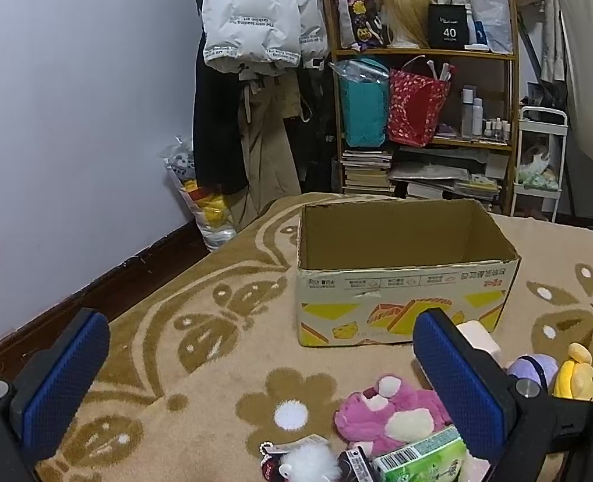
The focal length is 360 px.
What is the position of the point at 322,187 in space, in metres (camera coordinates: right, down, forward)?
(0.105, -0.211, 1.433)

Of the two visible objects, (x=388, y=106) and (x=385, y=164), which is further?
(x=385, y=164)

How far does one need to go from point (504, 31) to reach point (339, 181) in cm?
85.9

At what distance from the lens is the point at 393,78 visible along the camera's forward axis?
3.617 feet

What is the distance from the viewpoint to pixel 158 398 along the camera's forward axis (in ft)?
1.144

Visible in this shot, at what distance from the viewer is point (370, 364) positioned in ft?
1.218

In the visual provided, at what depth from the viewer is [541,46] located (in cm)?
104.1

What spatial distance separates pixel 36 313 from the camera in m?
0.935

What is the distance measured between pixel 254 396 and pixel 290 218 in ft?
1.444

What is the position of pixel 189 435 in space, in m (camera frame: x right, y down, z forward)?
(-0.094, 0.184, 0.292)

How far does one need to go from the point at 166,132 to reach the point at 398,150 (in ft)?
2.941

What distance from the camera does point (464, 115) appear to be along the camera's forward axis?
3.825 feet

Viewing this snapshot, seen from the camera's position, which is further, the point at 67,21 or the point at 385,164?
the point at 385,164

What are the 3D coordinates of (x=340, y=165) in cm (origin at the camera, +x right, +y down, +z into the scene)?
(17.0, -28.4, 134.9)

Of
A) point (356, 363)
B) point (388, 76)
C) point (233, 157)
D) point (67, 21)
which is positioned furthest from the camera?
point (233, 157)

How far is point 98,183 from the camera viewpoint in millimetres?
1074

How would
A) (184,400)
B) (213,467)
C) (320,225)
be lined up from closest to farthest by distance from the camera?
(213,467) → (184,400) → (320,225)

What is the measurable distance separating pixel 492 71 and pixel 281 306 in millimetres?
1312

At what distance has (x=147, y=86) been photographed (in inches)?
45.32

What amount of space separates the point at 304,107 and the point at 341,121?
0.179 meters

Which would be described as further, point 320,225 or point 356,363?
point 320,225

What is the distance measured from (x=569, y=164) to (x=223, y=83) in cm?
145.2

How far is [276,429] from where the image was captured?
30.4 centimetres
